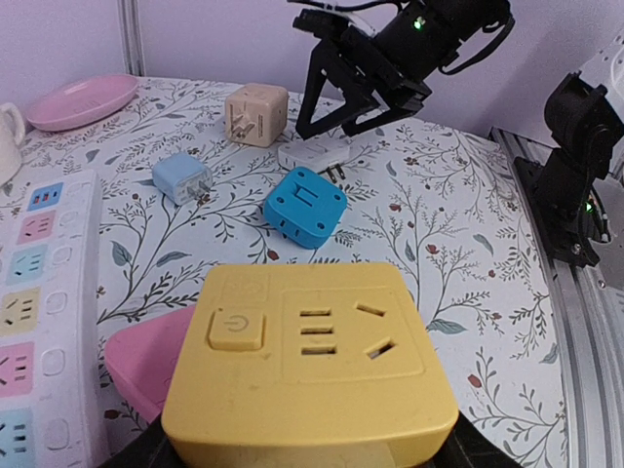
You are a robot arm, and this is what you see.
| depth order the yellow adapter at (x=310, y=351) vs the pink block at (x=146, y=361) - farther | The pink block |
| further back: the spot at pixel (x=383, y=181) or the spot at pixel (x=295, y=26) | The spot at pixel (x=383, y=181) |
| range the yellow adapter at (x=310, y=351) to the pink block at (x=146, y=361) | 85 mm |
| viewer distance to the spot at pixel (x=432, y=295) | 229 mm |
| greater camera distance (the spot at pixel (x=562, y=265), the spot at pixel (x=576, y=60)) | The spot at pixel (x=576, y=60) |
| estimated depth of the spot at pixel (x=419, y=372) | 64 mm |
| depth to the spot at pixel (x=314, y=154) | 350 mm |
